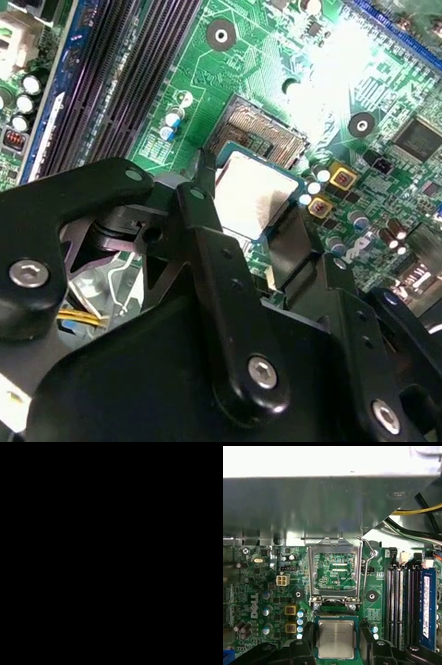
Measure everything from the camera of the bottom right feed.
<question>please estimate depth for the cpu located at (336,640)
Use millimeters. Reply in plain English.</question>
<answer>The camera is separated from the cpu located at (336,640) by 148 mm.</answer>
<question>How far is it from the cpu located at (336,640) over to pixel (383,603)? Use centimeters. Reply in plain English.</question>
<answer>In the real scene, the cpu located at (336,640) and pixel (383,603) are separated by 6.3 cm, point to point.</answer>
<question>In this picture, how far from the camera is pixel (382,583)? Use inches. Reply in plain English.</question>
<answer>Along the camera's viewing axis, pixel (382,583) is 7.2 in out.</answer>
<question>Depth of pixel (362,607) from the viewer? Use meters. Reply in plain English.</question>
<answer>The estimated depth of pixel (362,607) from the camera is 0.183 m.</answer>
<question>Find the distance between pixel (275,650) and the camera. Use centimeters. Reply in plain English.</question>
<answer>The distance from the camera to pixel (275,650) is 9.9 cm.</answer>
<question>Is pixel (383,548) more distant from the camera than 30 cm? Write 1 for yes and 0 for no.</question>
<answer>0</answer>
